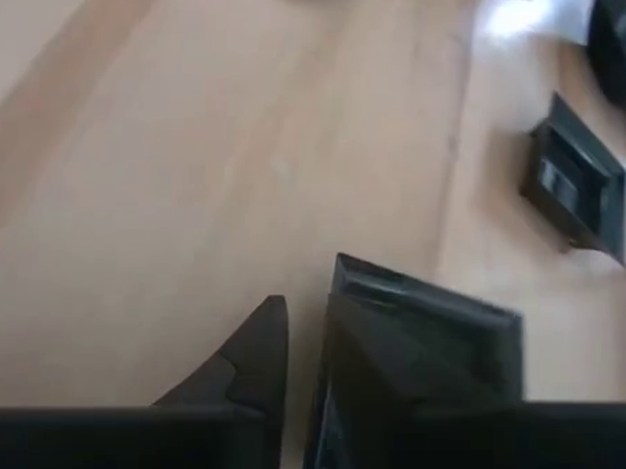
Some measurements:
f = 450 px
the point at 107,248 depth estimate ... 0.102 m
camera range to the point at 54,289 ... 0.093 m
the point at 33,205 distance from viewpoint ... 0.095 m
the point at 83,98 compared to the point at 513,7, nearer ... The point at 83,98
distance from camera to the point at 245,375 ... 0.064 m
